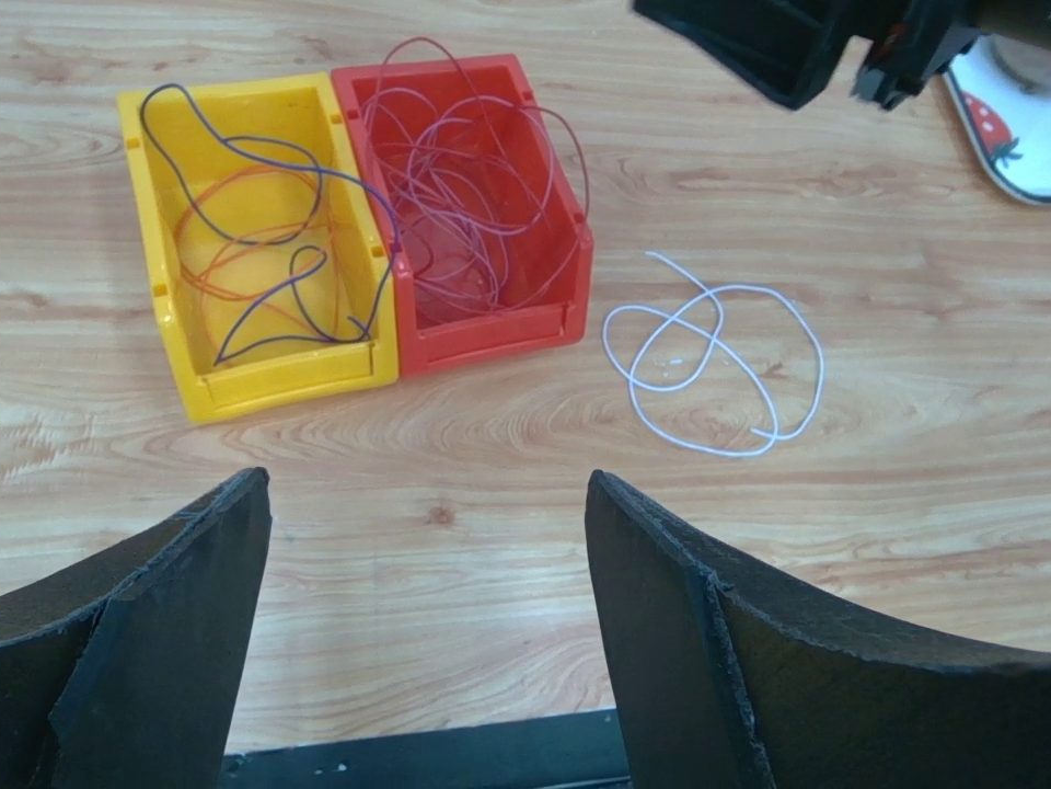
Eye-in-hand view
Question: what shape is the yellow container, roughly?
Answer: rectangular, open-topped box

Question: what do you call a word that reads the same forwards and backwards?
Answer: It's called a palindrome, like "level".

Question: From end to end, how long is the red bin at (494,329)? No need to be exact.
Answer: About 18 centimetres

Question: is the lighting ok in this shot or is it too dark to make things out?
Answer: The lighting is fine, and the tabletop is bright and easy to see.

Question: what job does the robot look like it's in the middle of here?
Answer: sorting wires into bins

